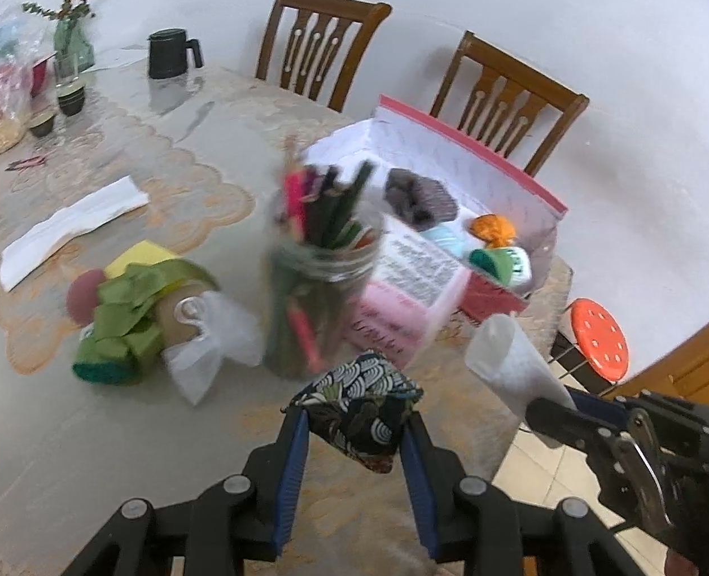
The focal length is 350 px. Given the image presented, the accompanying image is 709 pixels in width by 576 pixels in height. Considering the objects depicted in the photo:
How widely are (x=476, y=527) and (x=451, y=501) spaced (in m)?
0.01

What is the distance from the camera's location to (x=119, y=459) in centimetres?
17.6

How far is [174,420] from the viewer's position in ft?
0.67

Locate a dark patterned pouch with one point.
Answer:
[357,411]

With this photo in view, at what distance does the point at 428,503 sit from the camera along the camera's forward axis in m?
0.07

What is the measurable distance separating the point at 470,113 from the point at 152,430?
1.07 m

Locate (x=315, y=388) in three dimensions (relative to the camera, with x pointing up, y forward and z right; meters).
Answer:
(-0.036, 0.120, -0.014)

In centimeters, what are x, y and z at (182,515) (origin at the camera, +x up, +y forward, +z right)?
(-5.4, 6.3, -4.3)

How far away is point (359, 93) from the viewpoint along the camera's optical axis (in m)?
1.22

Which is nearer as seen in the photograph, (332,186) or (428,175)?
(332,186)

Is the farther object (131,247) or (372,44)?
(372,44)

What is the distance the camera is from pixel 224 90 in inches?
21.14

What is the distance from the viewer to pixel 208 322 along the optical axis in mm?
218

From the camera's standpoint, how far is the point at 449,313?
254 millimetres

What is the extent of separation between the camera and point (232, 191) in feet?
1.18

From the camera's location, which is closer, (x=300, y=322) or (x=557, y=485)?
(x=300, y=322)

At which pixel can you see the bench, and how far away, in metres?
[83, 453], 0.168 metres

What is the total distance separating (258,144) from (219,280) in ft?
0.79

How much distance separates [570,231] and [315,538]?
1.19 meters
